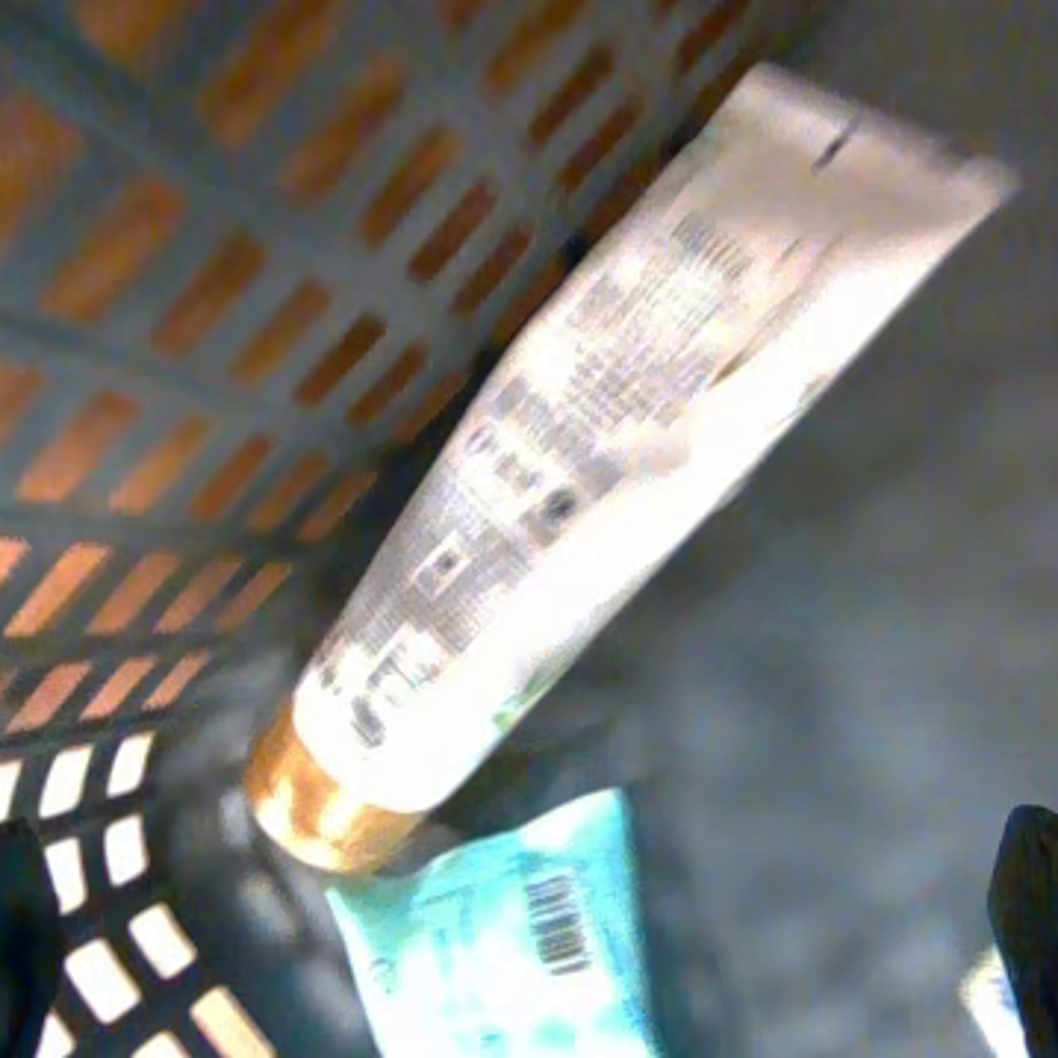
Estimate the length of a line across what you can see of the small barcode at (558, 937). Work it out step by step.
Real size ≈ 2.3 cm
Edges: (547, 880), (566, 972)
Size in pixels = √((566 - 547)² + (972 - 880)²) = 94 px
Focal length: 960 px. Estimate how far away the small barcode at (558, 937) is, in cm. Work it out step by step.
Depth = focal length × real size / size in pixels = 960 × 2.3 / 94 = 23.5 cm
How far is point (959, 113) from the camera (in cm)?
23.6
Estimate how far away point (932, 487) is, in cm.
24.1
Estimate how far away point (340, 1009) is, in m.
0.28
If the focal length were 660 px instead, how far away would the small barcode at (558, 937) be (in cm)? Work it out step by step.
Depth = focal length × real size / size in pixels = 660 × 2.3 / 94 = 16.1 cm
